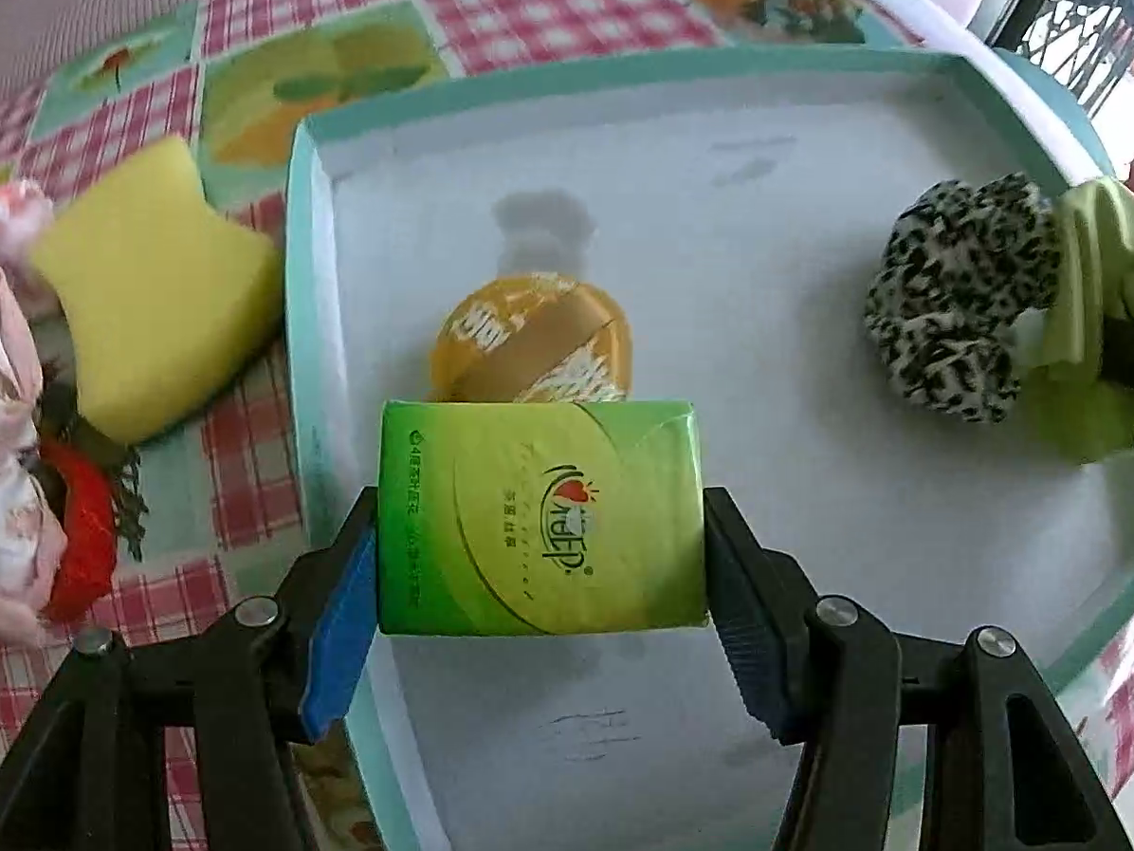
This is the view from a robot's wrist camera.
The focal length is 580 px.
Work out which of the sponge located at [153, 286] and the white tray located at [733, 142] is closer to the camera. The sponge.
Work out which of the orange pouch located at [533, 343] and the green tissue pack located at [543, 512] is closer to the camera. The green tissue pack.
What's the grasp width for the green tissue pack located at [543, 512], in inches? Somewhere near 2.4 in.
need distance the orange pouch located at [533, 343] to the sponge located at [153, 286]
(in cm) I get 11.2 cm.
